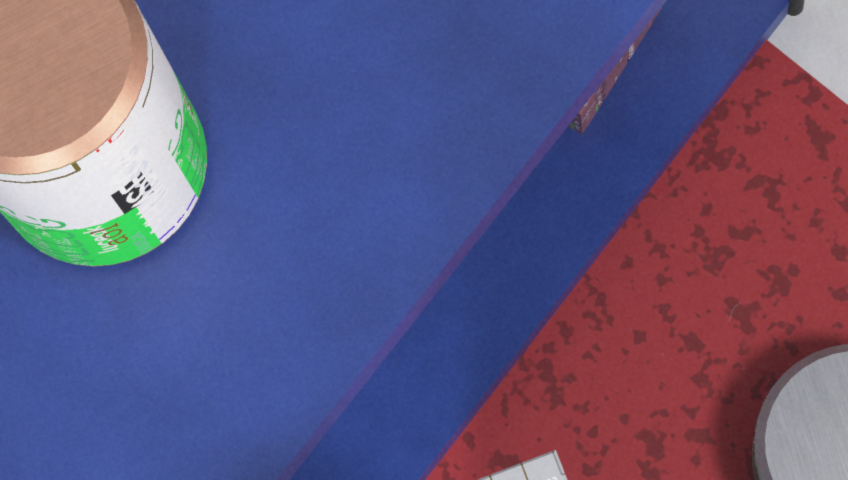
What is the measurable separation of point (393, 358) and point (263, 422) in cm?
21.1

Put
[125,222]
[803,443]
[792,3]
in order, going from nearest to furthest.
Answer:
[125,222]
[803,443]
[792,3]

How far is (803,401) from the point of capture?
0.961 meters

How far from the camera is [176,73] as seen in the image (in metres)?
0.837

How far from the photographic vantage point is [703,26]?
103.4 centimetres

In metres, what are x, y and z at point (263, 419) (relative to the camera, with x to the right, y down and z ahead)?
(-0.054, 0.060, 0.799)

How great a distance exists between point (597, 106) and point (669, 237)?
0.064m

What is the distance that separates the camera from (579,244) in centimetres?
101.2

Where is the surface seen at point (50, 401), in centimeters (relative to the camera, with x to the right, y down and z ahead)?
(-12.6, 5.5, 80.7)

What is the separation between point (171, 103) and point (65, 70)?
4.9cm

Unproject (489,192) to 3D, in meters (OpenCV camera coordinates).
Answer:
(0.022, -0.016, 0.814)

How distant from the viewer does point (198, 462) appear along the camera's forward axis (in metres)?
0.796

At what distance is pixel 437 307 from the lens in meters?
1.010

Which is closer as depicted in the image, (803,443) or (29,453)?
(29,453)

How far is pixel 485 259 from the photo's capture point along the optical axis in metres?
1.014

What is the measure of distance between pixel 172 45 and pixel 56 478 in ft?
0.517

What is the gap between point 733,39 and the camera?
103.1cm

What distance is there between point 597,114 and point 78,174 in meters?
0.351

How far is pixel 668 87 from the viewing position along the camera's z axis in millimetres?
1028

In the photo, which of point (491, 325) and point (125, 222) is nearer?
point (125, 222)

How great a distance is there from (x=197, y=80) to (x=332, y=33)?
0.164 feet

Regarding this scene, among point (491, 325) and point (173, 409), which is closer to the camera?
point (173, 409)

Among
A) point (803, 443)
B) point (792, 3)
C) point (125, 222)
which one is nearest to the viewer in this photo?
point (125, 222)
